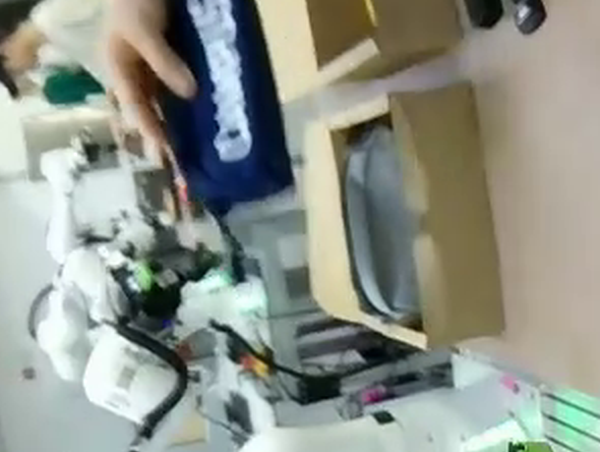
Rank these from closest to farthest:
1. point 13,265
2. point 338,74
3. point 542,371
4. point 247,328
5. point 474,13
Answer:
point 474,13, point 542,371, point 338,74, point 247,328, point 13,265

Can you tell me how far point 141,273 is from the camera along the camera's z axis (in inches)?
39.44

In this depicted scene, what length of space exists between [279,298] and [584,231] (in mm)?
1980

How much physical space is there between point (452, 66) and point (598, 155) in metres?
0.23

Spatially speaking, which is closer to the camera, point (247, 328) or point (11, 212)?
point (247, 328)

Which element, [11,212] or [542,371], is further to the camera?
[11,212]

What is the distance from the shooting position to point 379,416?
0.96 metres

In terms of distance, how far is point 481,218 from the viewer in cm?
68.6

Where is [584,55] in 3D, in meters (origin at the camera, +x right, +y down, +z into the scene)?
(0.211, -0.127, 0.514)

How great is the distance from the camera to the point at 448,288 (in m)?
0.68

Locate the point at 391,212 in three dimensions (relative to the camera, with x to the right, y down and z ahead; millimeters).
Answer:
(95, -14, 762)

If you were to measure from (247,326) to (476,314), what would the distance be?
1930 millimetres

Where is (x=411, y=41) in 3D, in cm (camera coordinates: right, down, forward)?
(10.4, -17.0, 66.6)

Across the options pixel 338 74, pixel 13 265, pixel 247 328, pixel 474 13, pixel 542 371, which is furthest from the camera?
pixel 13 265

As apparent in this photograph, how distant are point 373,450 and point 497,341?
0.28 m

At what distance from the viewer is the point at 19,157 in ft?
21.01

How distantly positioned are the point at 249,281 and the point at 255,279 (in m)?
0.09

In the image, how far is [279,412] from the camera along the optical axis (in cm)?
259.8

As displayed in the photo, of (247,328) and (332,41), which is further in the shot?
(247,328)

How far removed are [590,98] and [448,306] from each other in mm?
246

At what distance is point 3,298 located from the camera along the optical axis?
19.949 ft

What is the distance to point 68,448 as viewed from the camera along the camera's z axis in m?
6.08

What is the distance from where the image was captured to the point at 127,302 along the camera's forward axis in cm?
101.6
